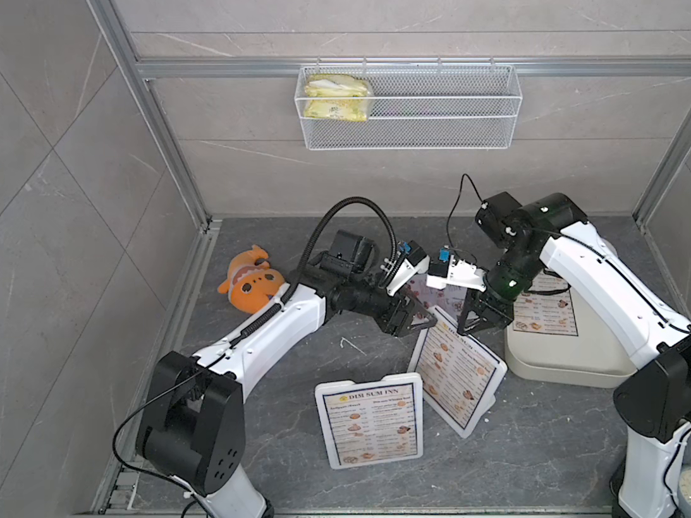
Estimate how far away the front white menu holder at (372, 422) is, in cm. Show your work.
Opposite edges: (320, 427), (424, 416)
Real size ~ 17.3 cm
Apparent size = sqrt((424 - 320)**2 + (427 - 416)**2) = 105 px
Focal length ~ 460 px
Distance from the camera = focal length * real size / apparent size = 460 * 17.3 / 105 = 75.8 cm
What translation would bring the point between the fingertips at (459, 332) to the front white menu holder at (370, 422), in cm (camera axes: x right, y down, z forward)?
-14.8, 15.0, 0.0
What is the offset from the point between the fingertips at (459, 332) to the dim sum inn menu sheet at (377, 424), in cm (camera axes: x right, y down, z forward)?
-13.6, 15.3, 0.3
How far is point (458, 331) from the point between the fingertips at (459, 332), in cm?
1.0
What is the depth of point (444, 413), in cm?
88.1
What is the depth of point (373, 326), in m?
1.023
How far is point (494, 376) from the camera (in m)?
0.749
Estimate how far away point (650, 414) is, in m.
0.506
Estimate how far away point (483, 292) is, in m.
0.695
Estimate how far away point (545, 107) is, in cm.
102.5
